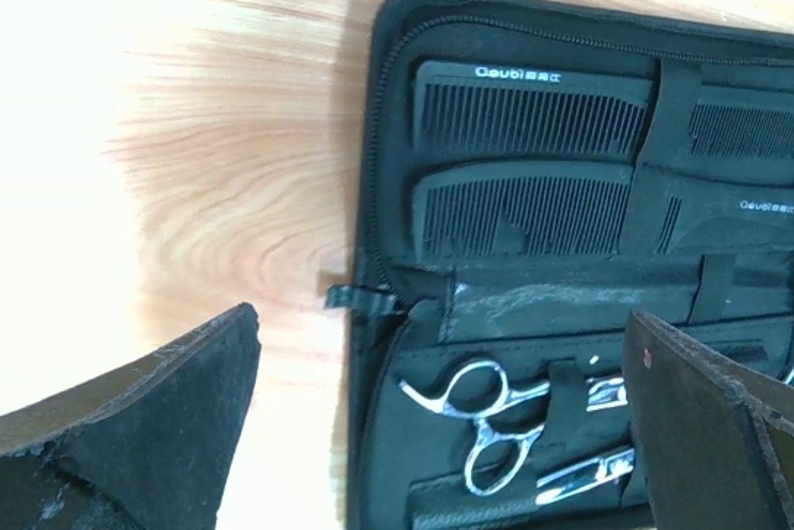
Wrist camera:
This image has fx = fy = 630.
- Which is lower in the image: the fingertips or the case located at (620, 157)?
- the fingertips
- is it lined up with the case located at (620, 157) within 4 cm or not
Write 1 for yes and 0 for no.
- 0
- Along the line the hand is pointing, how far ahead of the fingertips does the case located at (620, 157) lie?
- 3.7 in
